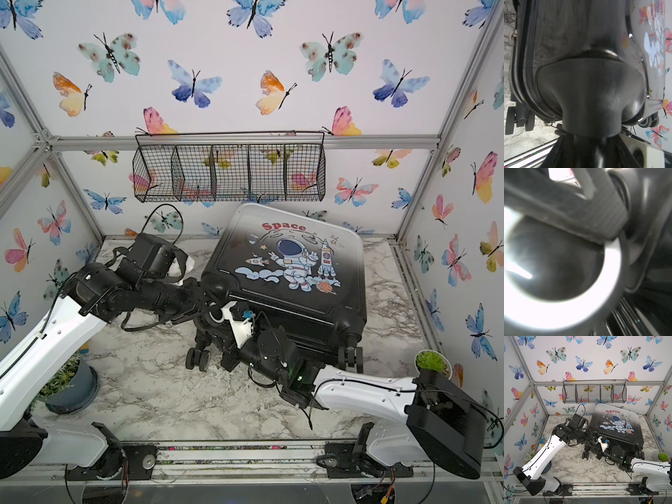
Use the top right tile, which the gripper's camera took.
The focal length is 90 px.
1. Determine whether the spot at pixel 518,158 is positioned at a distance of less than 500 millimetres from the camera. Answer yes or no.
Yes.
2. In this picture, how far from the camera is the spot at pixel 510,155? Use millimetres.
298 millimetres.
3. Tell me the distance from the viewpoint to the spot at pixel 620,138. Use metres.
0.081 metres.
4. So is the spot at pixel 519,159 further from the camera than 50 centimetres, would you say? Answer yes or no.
No.
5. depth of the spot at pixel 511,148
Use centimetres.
29.8 centimetres.
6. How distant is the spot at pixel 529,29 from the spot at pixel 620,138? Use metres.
0.115 metres.
